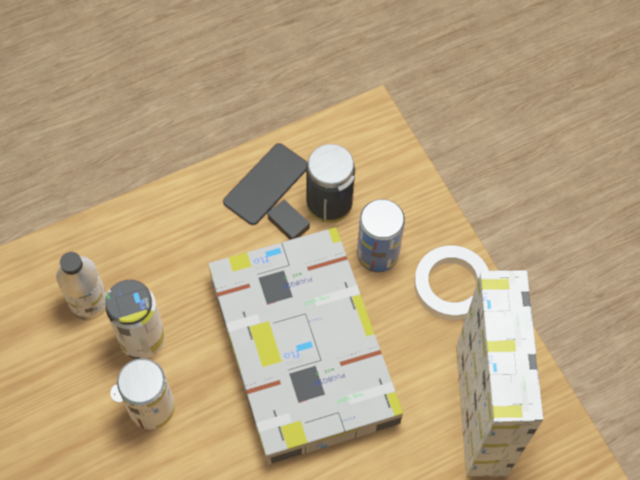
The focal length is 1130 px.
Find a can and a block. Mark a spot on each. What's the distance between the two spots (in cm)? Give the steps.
Can: pixel (146, 393), depth ≈ 151.0 cm
Block: pixel (288, 220), depth ≈ 173.6 cm
Gap in the image plane ≈ 29.8 cm
Depth gap = 173.6 - 151.0 = 22.6 cm
Total distance = √(gap in the image plane² + depth gap²) = √(29.8² + 22.6²) = 37.4 cm
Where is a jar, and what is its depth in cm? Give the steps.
Pixel: (330, 183)
Edge pixels: (306, 183), (354, 183)
Size in the image = 354 - 306 = 48 px
True size ≈ 7.1 cm
Depth = focal length × true size / size in the image = 1130 × 7.1 / 48 = 167.1 cm
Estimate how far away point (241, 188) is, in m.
1.774
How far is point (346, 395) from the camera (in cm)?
158.3
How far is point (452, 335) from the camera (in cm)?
167.9
